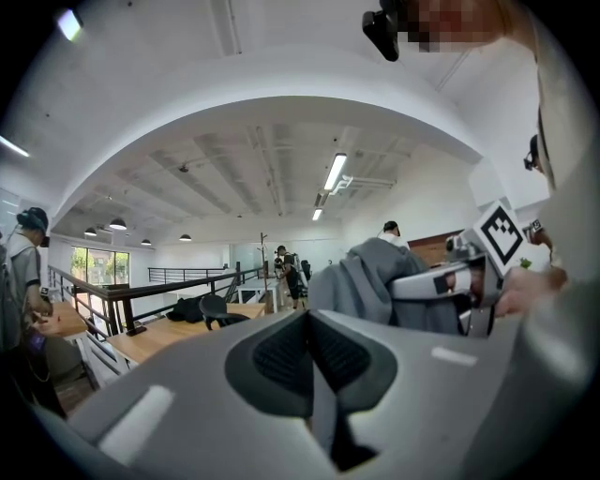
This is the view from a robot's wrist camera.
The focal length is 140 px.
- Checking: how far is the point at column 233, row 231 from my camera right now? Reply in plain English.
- Along the camera's viewing axis, the point at column 233, row 231 is 6.73m out.
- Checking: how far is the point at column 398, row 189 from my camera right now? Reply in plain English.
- Along the camera's viewing axis, the point at column 398, row 189 is 2.95m out.
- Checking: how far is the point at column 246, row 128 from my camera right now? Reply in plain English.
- Along the camera's viewing axis, the point at column 246, row 128 is 2.01m out.
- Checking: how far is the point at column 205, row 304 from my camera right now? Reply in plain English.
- Along the camera's viewing axis, the point at column 205, row 304 is 0.50m out.
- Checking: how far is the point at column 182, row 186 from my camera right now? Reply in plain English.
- Along the camera's viewing axis, the point at column 182, row 186 is 3.77m out.
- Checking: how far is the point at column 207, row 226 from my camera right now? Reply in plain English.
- Along the camera's viewing axis, the point at column 207, row 226 is 6.59m out.
